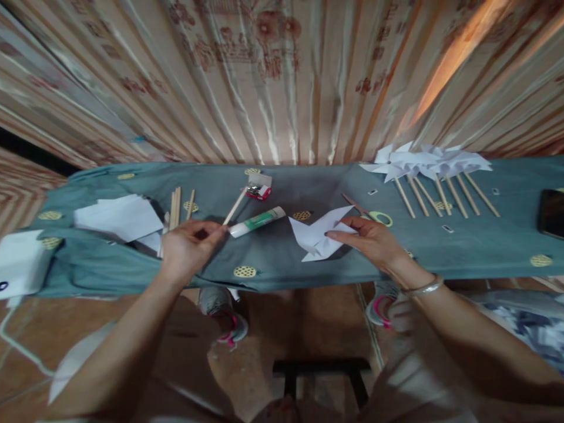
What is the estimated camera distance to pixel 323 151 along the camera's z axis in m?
0.660

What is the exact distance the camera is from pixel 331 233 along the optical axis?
27.4cm

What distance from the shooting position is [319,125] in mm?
564

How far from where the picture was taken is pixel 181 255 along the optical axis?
26.1 cm

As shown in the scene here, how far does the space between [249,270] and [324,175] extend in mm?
320

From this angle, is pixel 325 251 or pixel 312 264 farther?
pixel 312 264

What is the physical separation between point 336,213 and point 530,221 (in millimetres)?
446

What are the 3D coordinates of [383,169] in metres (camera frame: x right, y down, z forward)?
(0.245, -0.131, 0.432)

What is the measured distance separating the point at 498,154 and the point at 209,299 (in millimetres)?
1328

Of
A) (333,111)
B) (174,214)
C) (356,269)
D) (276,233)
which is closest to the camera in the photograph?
(356,269)

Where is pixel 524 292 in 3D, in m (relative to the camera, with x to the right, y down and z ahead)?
(0.561, 0.248, 0.375)

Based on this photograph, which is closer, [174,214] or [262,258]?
[262,258]

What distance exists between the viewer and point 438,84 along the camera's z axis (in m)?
0.490

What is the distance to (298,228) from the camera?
27.9cm

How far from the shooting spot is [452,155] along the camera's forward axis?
391 millimetres

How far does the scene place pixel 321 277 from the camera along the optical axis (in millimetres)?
337

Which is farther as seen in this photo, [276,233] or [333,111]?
[333,111]

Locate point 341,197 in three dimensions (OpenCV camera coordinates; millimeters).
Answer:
(138, -42, 414)

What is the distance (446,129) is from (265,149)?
623 millimetres

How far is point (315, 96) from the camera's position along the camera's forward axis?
48.5 cm

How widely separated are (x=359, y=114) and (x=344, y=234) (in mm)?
522

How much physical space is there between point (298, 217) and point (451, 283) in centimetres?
86.8

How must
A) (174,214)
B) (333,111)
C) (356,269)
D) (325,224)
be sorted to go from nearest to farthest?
(325,224), (356,269), (174,214), (333,111)
